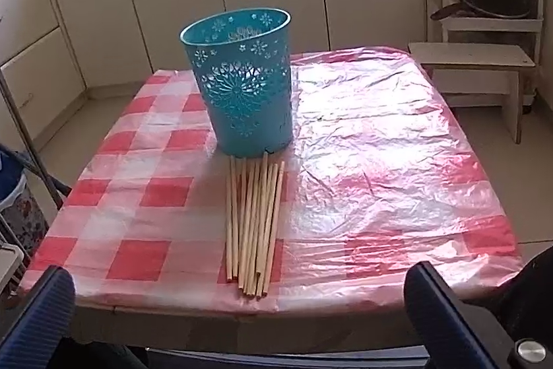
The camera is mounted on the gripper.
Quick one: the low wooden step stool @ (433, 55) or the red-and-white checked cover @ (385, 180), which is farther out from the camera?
The low wooden step stool, I'd say.
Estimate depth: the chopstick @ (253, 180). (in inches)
I'd say 19 inches.
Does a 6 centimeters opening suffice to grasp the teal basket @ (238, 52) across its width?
No
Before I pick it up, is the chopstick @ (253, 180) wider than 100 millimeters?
No
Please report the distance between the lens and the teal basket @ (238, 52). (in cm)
Roughly 42 centimeters.
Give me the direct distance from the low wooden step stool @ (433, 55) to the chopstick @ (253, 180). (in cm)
Looks like 85 centimeters.
